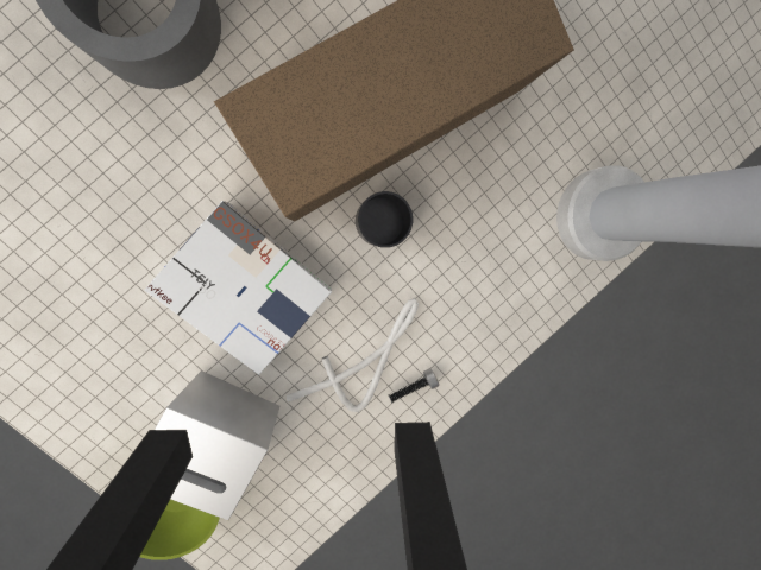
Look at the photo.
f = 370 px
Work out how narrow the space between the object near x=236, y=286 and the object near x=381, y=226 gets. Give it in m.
0.052
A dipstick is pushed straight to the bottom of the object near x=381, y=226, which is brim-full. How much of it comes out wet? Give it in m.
0.029
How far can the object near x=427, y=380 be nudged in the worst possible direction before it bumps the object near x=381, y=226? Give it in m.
0.125
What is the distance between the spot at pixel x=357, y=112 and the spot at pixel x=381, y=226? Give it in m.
0.108
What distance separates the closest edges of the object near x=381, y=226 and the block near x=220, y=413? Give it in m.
0.174
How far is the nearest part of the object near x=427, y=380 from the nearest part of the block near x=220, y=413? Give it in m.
0.102
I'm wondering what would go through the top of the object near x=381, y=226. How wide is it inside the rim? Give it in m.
0.042
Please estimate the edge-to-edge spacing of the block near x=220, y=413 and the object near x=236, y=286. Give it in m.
0.029
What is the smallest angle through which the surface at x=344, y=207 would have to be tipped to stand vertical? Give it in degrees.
90
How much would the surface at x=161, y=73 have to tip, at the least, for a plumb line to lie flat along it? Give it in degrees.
0
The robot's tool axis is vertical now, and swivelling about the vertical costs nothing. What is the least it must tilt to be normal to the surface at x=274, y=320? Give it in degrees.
0
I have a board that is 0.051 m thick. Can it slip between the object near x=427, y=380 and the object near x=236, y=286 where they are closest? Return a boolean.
true
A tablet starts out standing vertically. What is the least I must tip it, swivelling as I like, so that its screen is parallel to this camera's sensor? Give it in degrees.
79
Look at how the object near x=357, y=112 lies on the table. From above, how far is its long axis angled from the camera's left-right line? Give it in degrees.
30
